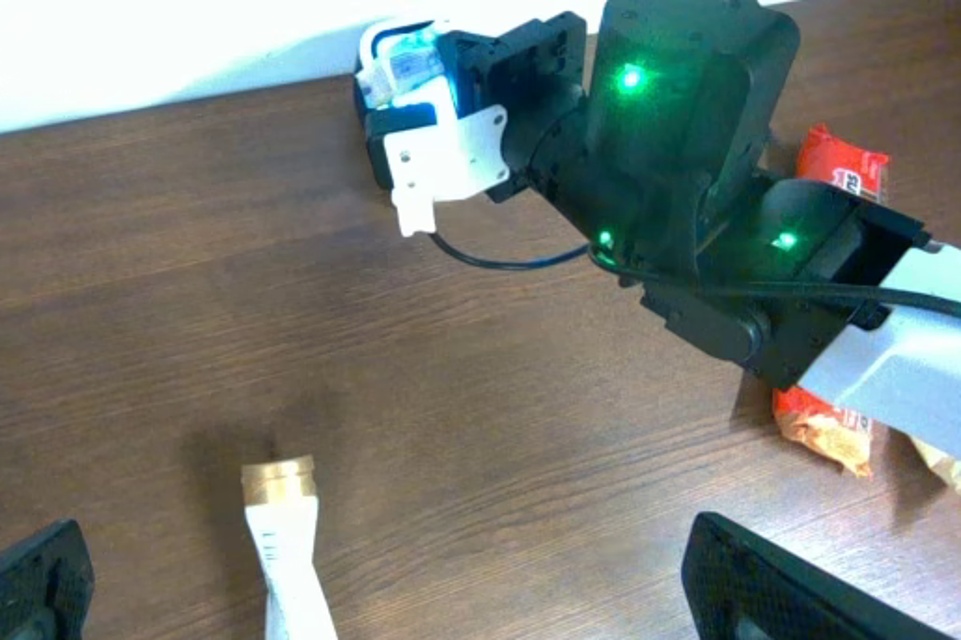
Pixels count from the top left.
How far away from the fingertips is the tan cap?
around 30.7 cm
